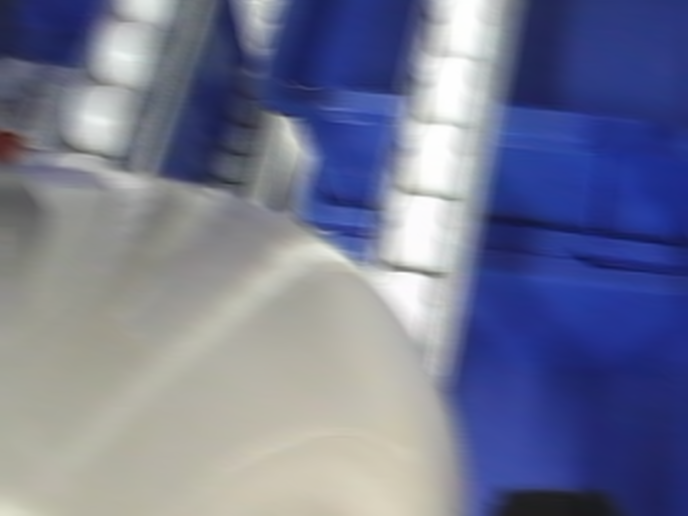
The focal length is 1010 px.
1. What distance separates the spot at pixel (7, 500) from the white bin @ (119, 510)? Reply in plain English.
Between the spot at pixel (7, 500) and the white bin @ (119, 510), the distance is 0.7 centimeters.
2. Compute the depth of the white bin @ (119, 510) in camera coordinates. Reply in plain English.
In camera coordinates, the white bin @ (119, 510) has a depth of 7.1 centimeters.
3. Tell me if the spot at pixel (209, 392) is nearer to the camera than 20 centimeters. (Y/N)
Y
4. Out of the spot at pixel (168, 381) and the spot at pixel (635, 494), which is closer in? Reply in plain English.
Of the spot at pixel (168, 381) and the spot at pixel (635, 494), the shallower in depth is the spot at pixel (168, 381).
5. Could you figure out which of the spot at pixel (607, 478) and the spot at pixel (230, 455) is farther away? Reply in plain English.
As for the spot at pixel (607, 478) and the spot at pixel (230, 455), the farther away is the spot at pixel (607, 478).
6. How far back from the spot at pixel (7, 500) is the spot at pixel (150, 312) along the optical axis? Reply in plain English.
Compared with the spot at pixel (7, 500), the spot at pixel (150, 312) is farther from the lens by 2.6 centimeters.
